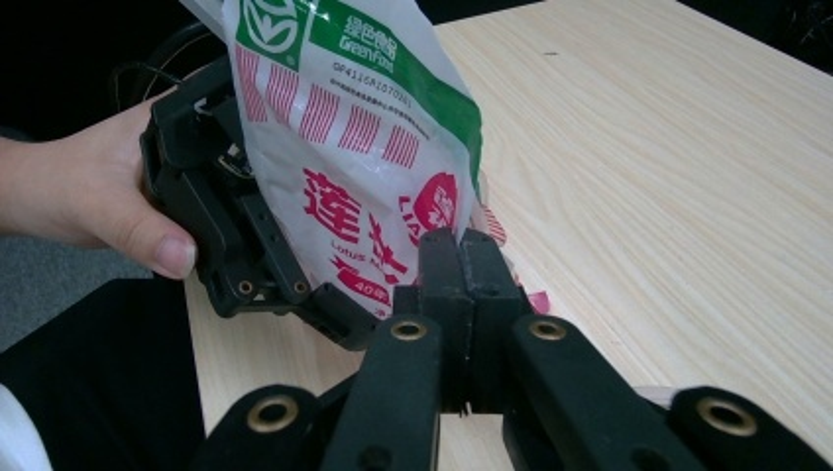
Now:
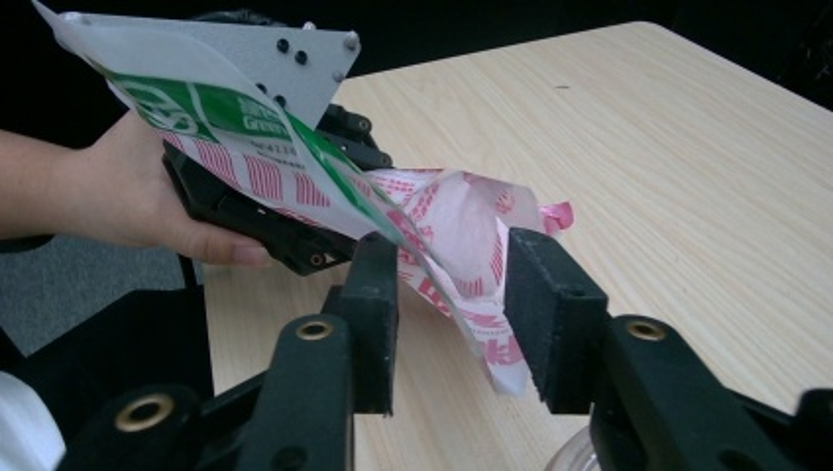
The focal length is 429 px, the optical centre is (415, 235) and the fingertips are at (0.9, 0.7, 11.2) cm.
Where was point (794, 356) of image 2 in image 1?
[791, 320]
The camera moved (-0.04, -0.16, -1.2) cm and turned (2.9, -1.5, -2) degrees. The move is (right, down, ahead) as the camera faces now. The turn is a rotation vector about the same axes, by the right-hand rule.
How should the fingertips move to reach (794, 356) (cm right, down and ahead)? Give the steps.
Match in image 1: (791, 320)
Lens distortion: small
Without the rotation = (791, 320) rotated by (-2.9, 1.5, 2) degrees = (812, 359)
Shift in x = 812 - 794 = 18 px
Pixels from centre = 812 - 415 = 397 px
Depth = (focal length * move right - pixels from centre * move ahead) / shift = (429 * (-0.04) - 397 * (-1.2)) / 18 = (-17.16 - (-476.4)) / 18 = 459.24 / 18 = 25.5 cm
Right of the camera: about 22.8 cm
Down from the camera: about 7.3 cm
Offset = (right, down, depth) - fingertips = (22.8, 7.3, 25.5) - (0.9, 0.7, 11.2) = (21.9, 6.6, 14.3) cm
Between the fingers? no
